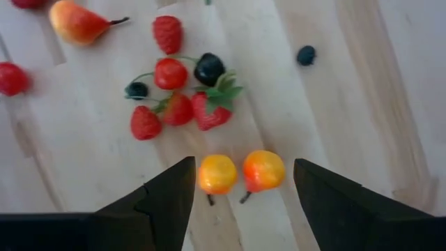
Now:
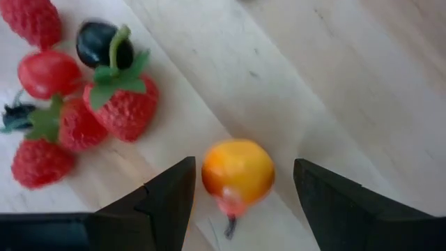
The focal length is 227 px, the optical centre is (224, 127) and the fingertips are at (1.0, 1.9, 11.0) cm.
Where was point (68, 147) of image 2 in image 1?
[164, 120]
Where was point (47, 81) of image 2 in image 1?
[168, 79]
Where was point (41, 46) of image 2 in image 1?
[167, 54]
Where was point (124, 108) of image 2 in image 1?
[218, 116]
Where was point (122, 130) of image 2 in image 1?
[206, 125]
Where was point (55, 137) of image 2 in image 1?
[158, 111]
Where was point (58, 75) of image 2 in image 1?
[176, 77]
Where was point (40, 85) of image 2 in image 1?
[163, 79]
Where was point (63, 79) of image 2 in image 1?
[177, 80]
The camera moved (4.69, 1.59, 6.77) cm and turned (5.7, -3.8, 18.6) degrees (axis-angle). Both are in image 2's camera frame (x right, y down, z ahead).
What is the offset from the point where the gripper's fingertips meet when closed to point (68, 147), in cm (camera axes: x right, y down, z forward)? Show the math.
In image 1: (164, 120)
Lens distortion: small
With the camera's turn undone = (164, 120) rotated by (-5.7, 3.8, -18.6) degrees = (184, 159)
Shift in x = 184 - 68 = 116 px
Pixels from centre = 184 - 224 = -40 px
Depth = (focal length * move right - pixels from centre * move ahead) / shift = (227 * 4.69 - (-40) * 6.77) / 116 = (1064.63 - (-270.8)) / 116 = 1335.43 / 116 = 11.5 cm
Right of the camera = (x - centre x) * depth / focal length = (68 - 224) * 11.5 / 227 = -7.9 cm
Down from the camera = (y - centre y) * depth / focal length = (147 - 127) * 11.5 / 227 = 1.0 cm
Offset = (right, down, depth) - fingertips = (-7.9, 1.0, 11.5) - (1.0, 1.9, 11.0) = (-8.9, -0.9, 0.5) cm
Between the fingers? no
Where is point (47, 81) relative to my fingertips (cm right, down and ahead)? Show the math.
In image 1: (168, 79)
Lens distortion: small
With the camera's turn undone = (168, 79) rotated by (-5.7, 3.8, -18.6) degrees = (176, 120)
Shift in x = 176 - 47 = 129 px
Pixels from centre = 176 - 224 = -48 px
Depth = (focal length * move right - pixels from centre * move ahead) / shift = (227 * 4.69 - (-48) * 6.77) / 129 = (1064.63 - (-324.96)) / 129 = 1389.59 / 129 = 10.8 cm
Right of the camera ≈ -8.6 cm
Down from the camera ≈ -2.2 cm
Offset = (right, down, depth) - fingertips = (-8.6, -2.2, 10.8) - (1.0, 1.9, 11.0) = (-9.6, -4.1, -0.2) cm
Between the fingers? no
